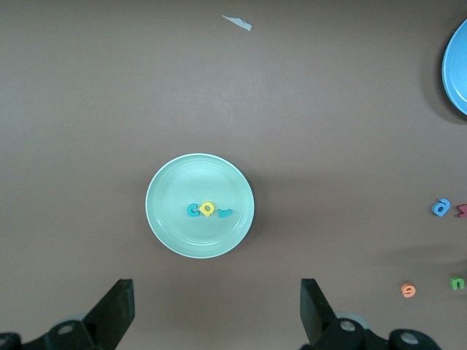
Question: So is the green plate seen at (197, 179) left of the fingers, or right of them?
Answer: Hmm, left.

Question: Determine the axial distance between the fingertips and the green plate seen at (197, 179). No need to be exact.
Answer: 37 centimeters or so.

